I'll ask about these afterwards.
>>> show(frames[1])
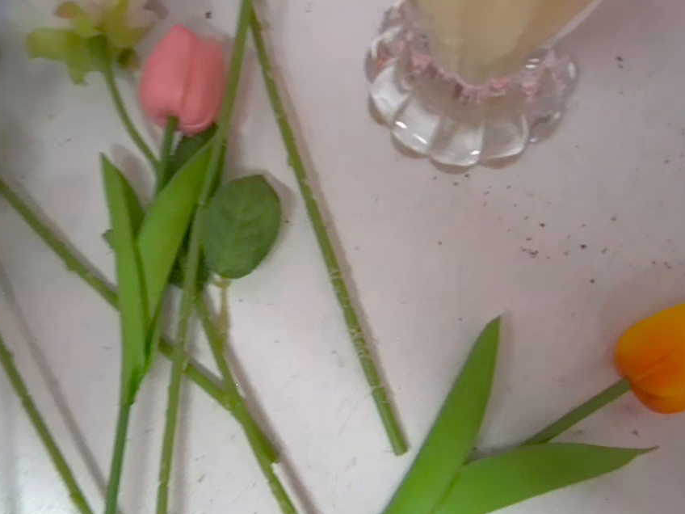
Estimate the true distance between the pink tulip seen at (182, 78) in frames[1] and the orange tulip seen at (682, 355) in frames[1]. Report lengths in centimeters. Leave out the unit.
23.0

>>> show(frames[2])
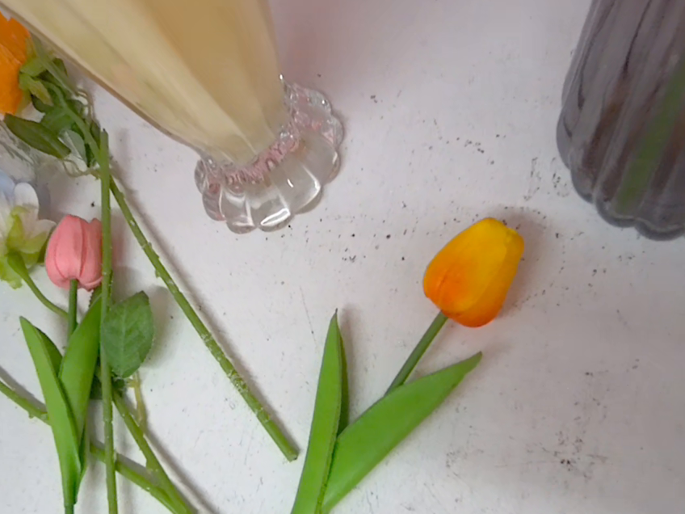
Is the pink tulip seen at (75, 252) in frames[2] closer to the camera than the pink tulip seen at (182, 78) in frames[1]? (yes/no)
No

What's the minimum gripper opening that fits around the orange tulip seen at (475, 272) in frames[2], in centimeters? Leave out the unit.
3.3

